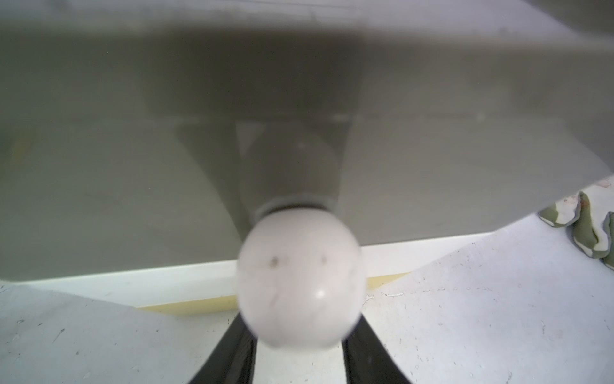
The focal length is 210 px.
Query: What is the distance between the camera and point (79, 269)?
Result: About 6.8cm.
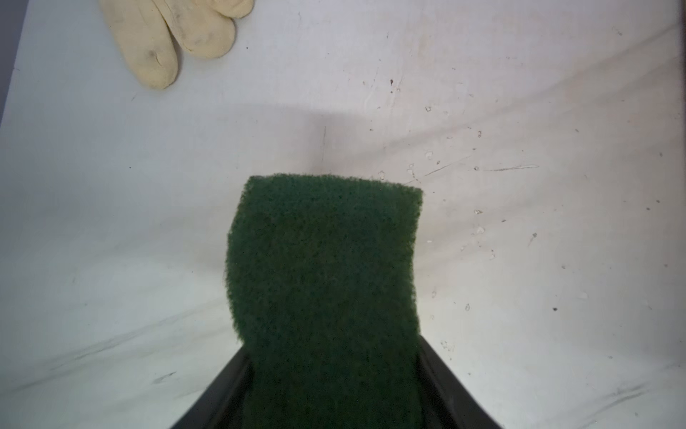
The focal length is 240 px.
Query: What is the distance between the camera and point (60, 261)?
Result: About 17.3cm.
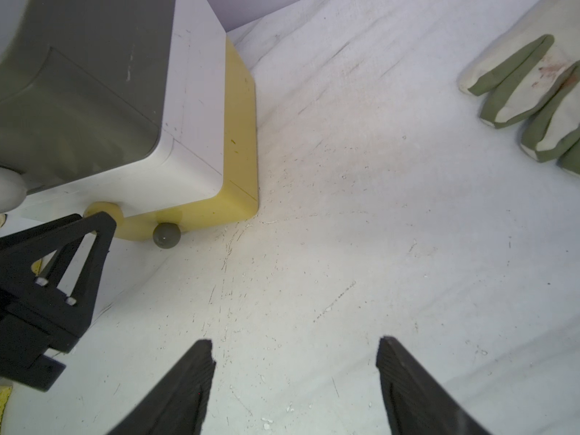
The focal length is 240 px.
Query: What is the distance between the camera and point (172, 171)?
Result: About 17.5cm.
